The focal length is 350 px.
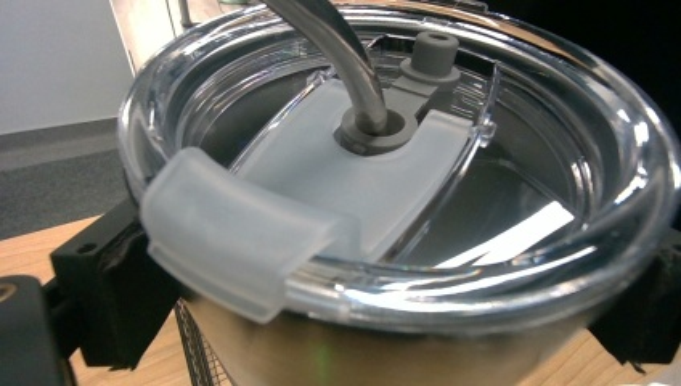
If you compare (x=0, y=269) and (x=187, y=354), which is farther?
(x=0, y=269)

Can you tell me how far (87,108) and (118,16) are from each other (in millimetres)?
406

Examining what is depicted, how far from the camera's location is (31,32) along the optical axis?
4.076 ft

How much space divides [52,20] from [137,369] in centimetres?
151.1

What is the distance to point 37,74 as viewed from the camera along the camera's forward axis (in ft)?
4.345

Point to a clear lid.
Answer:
[514, 242]

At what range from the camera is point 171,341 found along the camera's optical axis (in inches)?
11.76

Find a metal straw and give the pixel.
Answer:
[341,55]

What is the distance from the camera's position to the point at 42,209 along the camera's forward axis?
47.10 inches

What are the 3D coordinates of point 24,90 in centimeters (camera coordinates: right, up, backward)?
(-121.7, 39.5, -133.4)

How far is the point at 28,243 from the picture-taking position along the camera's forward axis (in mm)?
361

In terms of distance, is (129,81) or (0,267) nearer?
(0,267)

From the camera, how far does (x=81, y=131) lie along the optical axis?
1537mm

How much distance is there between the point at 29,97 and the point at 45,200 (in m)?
0.450

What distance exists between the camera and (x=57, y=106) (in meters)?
1.418

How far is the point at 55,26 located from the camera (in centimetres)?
126.1

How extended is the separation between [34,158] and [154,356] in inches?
61.20

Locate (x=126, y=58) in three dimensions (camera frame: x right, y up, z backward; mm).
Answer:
(-892, 559, -1438)
